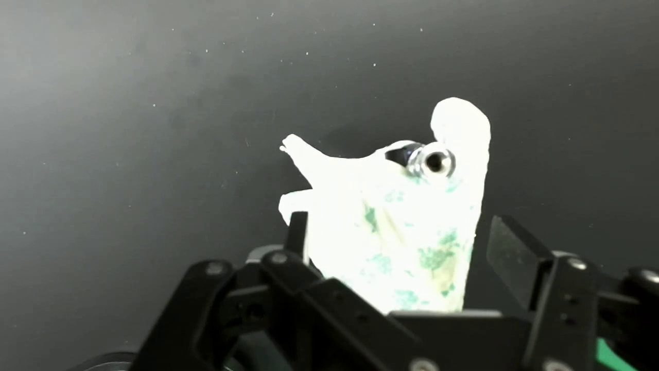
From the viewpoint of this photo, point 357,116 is thirty-three centimetres away.
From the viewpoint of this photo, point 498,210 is thirty-six centimetres away.
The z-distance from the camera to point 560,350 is seven centimetres.
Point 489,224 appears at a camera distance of thirty-six centimetres.
